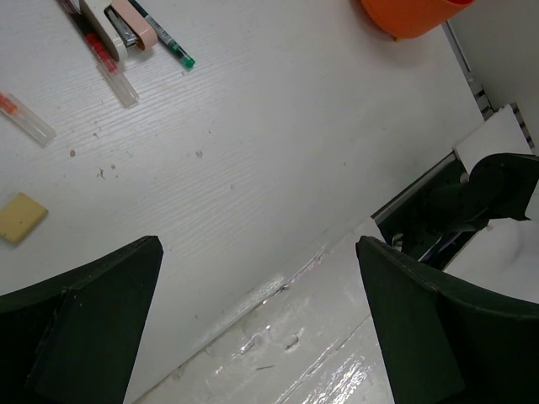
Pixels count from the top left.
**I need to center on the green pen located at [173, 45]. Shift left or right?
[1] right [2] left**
2

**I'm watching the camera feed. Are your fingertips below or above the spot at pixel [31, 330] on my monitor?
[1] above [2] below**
1

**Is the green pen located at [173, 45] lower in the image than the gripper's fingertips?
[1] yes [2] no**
2

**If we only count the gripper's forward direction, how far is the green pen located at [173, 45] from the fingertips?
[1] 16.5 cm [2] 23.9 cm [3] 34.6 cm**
2

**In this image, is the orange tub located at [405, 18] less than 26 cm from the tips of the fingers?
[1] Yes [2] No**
2

